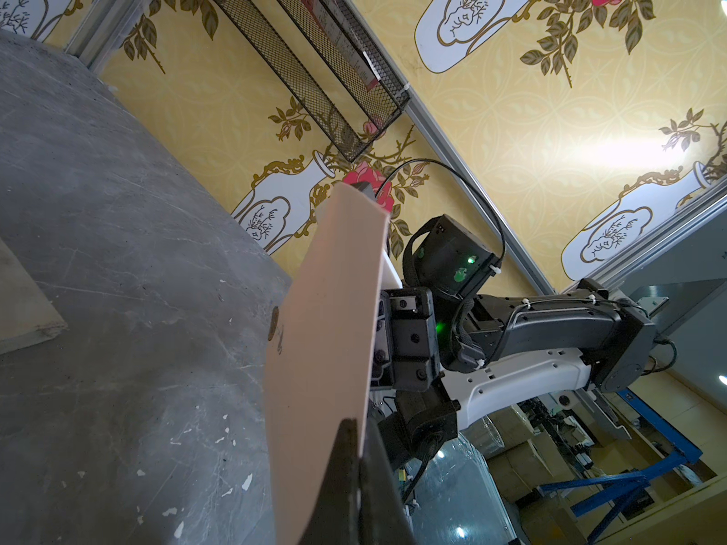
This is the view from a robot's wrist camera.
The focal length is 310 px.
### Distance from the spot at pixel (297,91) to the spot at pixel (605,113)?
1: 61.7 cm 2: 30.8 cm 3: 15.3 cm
1

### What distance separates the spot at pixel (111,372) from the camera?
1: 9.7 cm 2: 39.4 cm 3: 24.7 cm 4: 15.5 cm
3

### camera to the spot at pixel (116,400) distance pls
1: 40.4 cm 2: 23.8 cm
2

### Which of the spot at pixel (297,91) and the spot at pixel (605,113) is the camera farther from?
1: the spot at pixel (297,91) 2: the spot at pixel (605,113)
2

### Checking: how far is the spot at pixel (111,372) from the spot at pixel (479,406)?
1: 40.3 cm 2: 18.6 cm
1

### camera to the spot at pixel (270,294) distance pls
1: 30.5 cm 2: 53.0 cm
2

